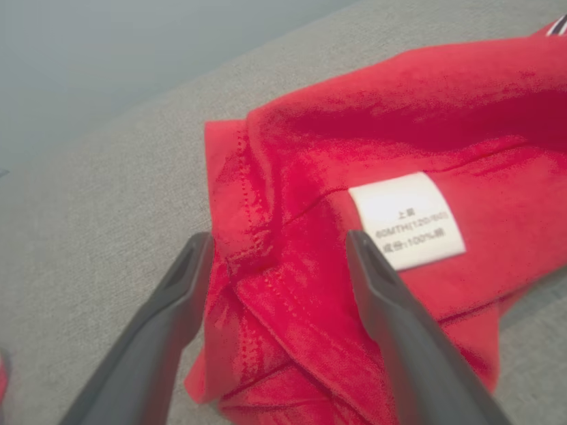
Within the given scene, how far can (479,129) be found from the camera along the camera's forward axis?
0.128 meters

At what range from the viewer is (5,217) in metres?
0.248

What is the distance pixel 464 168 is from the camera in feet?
0.433

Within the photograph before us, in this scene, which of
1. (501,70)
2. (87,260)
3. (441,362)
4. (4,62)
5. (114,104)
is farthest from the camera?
(114,104)

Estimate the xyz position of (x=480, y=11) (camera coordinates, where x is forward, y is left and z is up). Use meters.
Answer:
(0.255, -0.152, 0.156)

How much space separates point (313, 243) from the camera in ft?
0.424

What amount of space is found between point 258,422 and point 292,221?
0.073m

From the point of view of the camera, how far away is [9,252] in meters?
0.216

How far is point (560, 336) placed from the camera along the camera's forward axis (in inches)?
4.60

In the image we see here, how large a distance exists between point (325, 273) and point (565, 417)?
0.092 m

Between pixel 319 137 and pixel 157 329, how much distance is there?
93 mm

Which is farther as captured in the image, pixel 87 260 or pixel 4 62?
pixel 4 62

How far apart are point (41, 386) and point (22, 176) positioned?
8.41 inches

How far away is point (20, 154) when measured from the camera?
56.5 centimetres

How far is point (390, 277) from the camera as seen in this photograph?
0.278 feet

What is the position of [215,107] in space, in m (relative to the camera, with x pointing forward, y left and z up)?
(0.263, 0.053, 0.082)

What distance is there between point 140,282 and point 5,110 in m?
0.534

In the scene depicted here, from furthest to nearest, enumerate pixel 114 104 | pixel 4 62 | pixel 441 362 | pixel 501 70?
pixel 114 104, pixel 4 62, pixel 501 70, pixel 441 362

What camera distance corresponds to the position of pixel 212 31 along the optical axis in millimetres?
557

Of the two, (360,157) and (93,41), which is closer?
(360,157)

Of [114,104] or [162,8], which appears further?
[114,104]

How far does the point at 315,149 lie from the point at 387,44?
17.2cm

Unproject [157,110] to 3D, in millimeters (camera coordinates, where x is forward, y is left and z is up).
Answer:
(295, 110, 89)
